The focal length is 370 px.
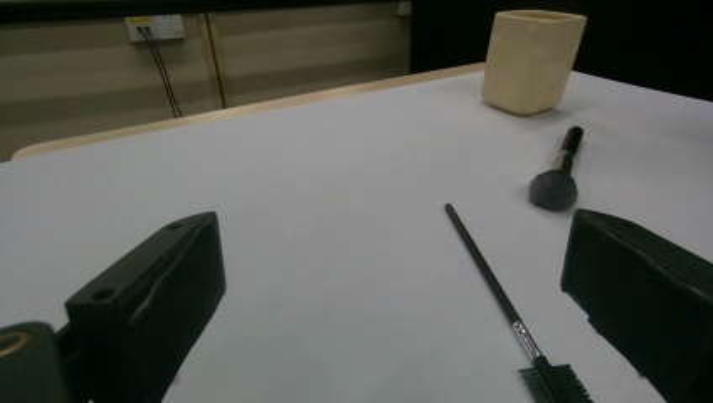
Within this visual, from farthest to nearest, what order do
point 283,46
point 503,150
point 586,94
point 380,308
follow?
1. point 283,46
2. point 586,94
3. point 503,150
4. point 380,308

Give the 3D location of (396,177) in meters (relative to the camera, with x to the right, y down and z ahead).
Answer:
(0.035, -0.022, 0.324)

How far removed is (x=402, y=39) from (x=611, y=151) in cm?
164.6

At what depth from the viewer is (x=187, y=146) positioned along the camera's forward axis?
1.221 ft

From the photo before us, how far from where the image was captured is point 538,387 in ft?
0.543

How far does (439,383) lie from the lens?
0.168 meters

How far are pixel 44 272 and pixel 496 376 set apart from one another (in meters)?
0.268

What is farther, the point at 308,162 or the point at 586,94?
the point at 586,94

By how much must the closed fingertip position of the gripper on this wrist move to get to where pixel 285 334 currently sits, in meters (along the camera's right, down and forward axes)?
(-0.047, 0.062, 0.076)

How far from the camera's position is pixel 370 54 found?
176.5cm

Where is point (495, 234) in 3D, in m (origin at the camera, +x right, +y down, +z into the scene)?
(0.098, 0.023, 0.259)

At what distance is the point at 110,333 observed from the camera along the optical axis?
0.185 ft

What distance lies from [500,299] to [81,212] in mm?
304

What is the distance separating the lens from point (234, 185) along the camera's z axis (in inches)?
12.20

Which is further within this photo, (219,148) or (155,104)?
(155,104)

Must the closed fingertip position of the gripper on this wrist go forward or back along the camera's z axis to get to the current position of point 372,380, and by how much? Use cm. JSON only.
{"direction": "forward", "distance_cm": 5.6}

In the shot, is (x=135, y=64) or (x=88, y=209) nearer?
(x=88, y=209)

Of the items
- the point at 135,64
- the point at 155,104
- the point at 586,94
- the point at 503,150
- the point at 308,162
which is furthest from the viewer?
the point at 155,104

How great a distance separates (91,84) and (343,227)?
4.406 feet

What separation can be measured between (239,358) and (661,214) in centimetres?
31.9

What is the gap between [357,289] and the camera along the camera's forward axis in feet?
0.707

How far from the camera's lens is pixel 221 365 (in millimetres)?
175

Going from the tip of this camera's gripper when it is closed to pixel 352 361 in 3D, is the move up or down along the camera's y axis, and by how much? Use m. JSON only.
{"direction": "down", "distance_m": 0.070}

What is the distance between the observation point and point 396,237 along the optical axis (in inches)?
10.06

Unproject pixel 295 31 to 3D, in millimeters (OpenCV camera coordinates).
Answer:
(-258, -715, 1519)

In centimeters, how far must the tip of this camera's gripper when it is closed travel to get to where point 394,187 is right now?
19.9

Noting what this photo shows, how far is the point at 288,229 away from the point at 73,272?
0.135 m
